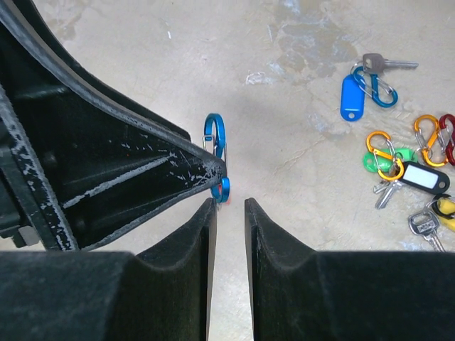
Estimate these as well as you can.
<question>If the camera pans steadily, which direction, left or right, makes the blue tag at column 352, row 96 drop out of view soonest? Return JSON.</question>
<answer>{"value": "left"}</answer>
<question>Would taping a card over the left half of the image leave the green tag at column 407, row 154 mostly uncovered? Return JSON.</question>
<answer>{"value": "yes"}</answer>
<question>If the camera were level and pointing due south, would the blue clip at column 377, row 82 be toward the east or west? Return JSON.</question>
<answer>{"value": "west"}</answer>
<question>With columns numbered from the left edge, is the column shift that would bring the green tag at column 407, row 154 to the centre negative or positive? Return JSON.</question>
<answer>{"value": "negative"}</answer>
